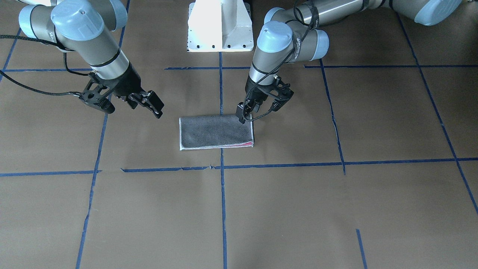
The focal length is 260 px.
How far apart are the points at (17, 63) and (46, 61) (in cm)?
10.2
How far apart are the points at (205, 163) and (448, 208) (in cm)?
78.4
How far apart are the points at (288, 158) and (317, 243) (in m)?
0.270
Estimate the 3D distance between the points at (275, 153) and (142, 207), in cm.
44.7
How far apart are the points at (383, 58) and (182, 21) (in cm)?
84.8
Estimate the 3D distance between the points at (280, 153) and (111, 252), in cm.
57.9
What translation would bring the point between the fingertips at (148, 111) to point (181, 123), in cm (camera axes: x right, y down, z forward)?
6.3, 2.7, 14.2
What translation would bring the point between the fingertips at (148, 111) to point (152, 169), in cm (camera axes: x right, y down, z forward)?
-1.4, 17.7, 8.2
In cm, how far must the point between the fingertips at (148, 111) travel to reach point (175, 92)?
22.5
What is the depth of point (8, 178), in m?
0.785
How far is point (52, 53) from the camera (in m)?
0.985
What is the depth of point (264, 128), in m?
0.895
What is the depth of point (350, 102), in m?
0.962
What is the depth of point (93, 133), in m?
0.860
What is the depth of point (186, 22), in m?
1.077
